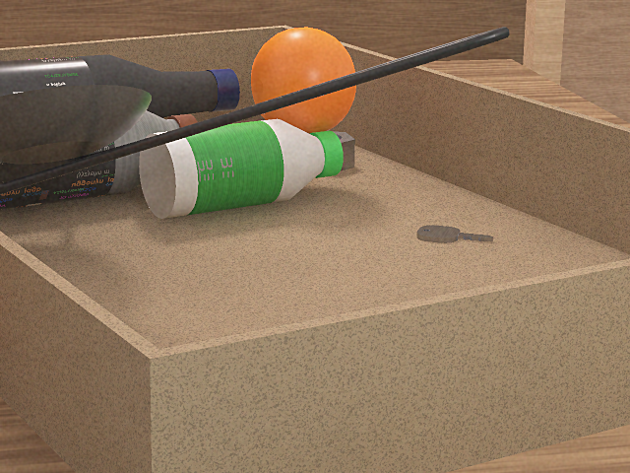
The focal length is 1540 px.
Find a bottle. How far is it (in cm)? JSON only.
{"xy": [235, 167], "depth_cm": 95.4}
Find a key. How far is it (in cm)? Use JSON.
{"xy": [447, 235], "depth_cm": 92.8}
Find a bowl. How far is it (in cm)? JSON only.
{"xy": [66, 121], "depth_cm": 83.8}
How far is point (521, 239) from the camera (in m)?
0.932
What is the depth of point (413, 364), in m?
0.608
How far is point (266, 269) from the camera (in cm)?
87.0
